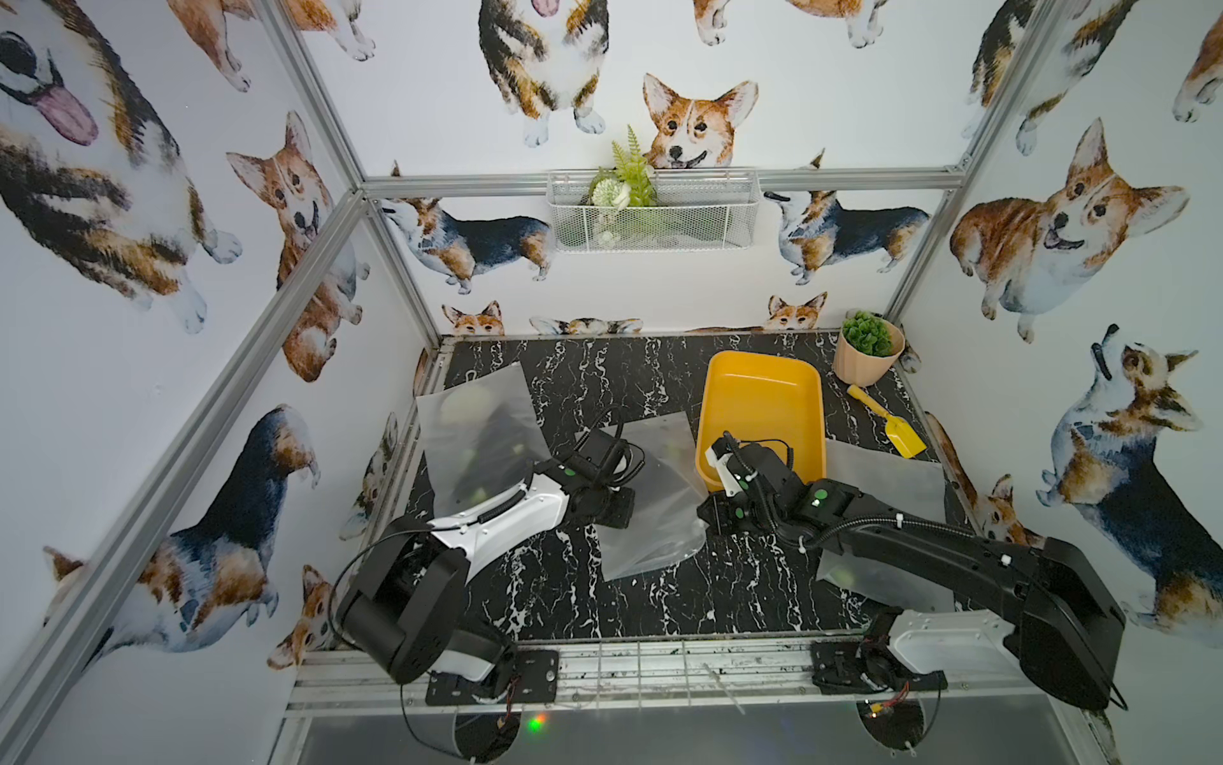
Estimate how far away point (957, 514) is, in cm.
92.7
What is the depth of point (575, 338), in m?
1.263
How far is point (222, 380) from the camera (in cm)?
61.3
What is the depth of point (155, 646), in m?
0.535
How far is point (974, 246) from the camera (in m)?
0.959
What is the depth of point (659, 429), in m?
1.022
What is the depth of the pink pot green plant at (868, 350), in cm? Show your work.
True span ≈ 17.3 cm
Edge pixels: (859, 387), (878, 313)
Span in pixels = √((878 − 859)² + (387 − 313)²) = 76 px
Focal length ≈ 480 px
Depth = focal length × true span ÷ span in pixels = 480 × 17.3 ÷ 76 = 109.3 cm
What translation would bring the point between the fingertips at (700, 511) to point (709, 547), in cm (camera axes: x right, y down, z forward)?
2.6, 8.7, 6.7
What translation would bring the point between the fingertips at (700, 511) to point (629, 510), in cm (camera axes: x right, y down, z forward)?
-12.2, -1.2, -4.0
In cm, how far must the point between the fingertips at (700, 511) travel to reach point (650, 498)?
13.1
